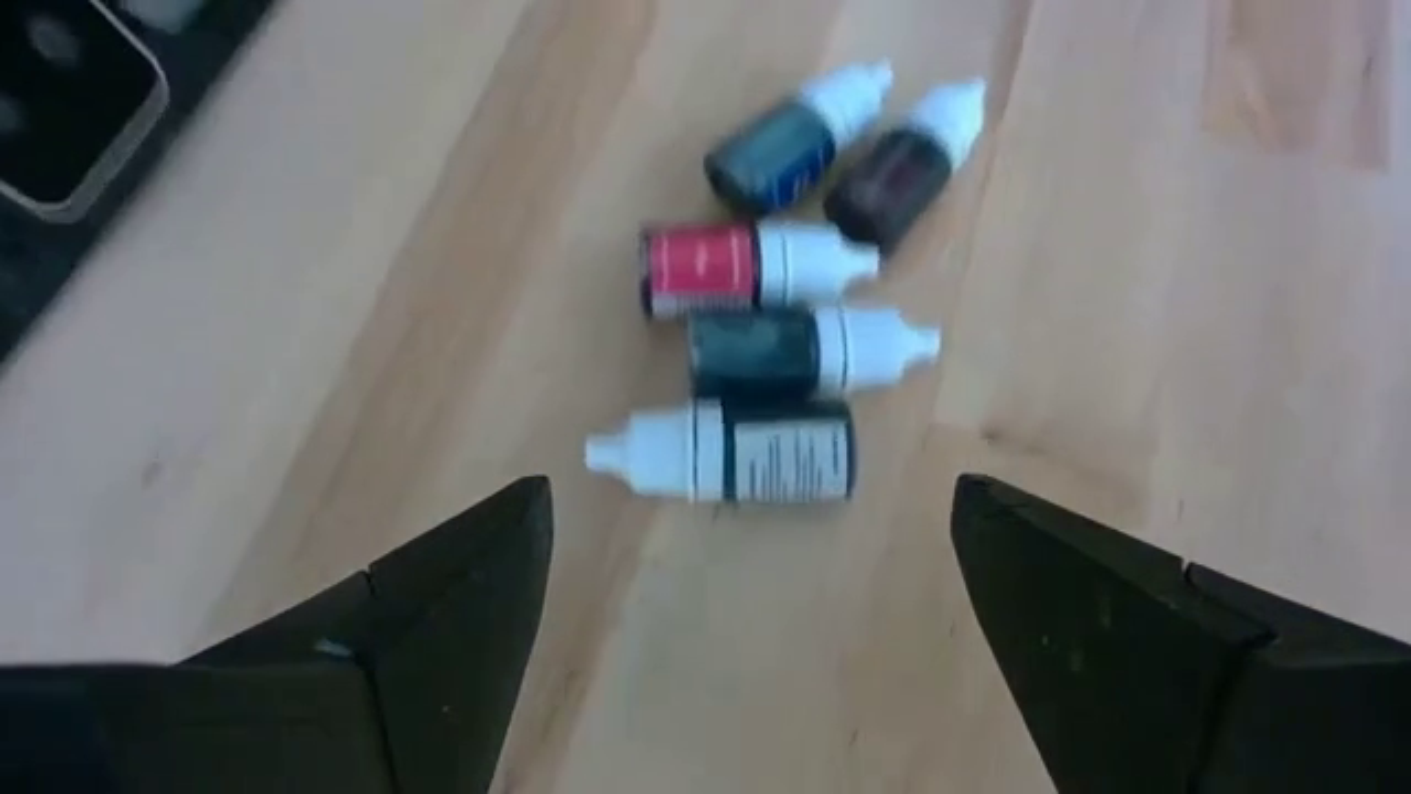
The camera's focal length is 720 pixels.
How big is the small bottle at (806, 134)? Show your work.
Real span ≈ 4.9 cm
Edges: (721, 200), (889, 71)
Span in pixels = √((889 − 721)² + (200 − 71)²) = 212 px
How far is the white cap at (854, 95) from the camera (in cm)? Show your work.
Real span ≈ 1.3 cm
Edges: (835, 71), (872, 118)
Span in pixels = √((872 − 835)² + (118 − 71)²) = 60 px
Depth = focal length × real span / span in pixels = 720 × 1.3 / 60 = 15.6 cm
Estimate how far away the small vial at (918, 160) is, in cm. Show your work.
Real span ≈ 1.6 cm
Edges: (887, 135), (945, 182)
Span in pixels = √((945 − 887)² + (182 − 135)²) = 75 px
Depth = focal length × real span / span in pixels = 720 × 1.6 / 75 = 15.4 cm
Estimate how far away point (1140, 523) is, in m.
0.136
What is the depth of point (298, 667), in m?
0.052
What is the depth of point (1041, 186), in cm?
16.4
